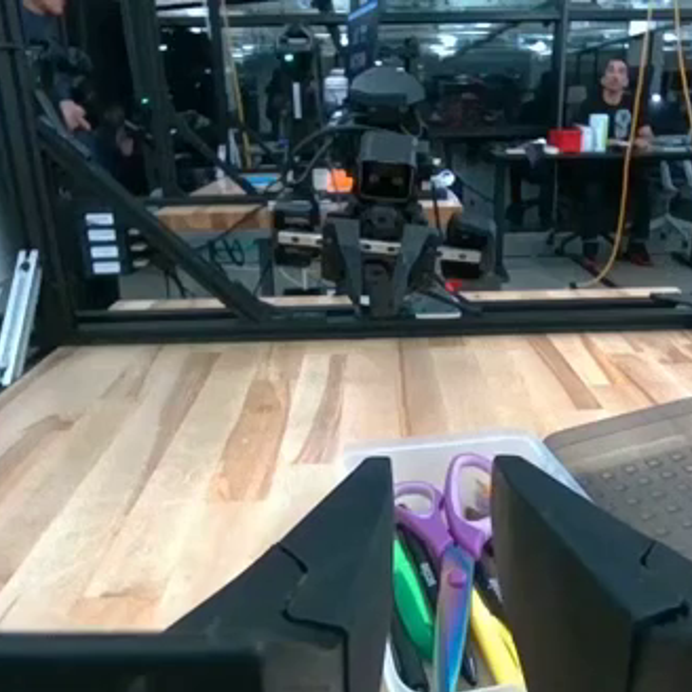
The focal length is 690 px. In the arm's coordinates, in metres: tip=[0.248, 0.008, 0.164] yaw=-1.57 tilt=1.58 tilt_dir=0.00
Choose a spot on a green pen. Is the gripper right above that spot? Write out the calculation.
Green pen: pixel (410, 602)
Where the gripper would land: below the image
Error right in the image ≈ -0.014 m
Error up in the image ≈ 0.200 m
Image right, in the arm's axes = (cos(yaw), sin(yaw)) = (cos(-1.57), sin(-1.57)) = (0.001, -1.000)
Image up, in the arm's axes = (-sin(yaw), cos(yaw)) = (1.000, 0.001)
Move = error right × image right + error up × image up = -0.014 × (0.001, -1.000) + 0.200 × (1.000, 0.001) = (0.200, 0.014) m
New position = tip + move = (0.248, 0.008) + (0.200, 0.014) = (0.448, 0.022) m
Length of the move = √(0.200² + 0.014²) = 0.200 m
Lined up (within 0.02 m)? 0.200 ≥ 0.02, so no
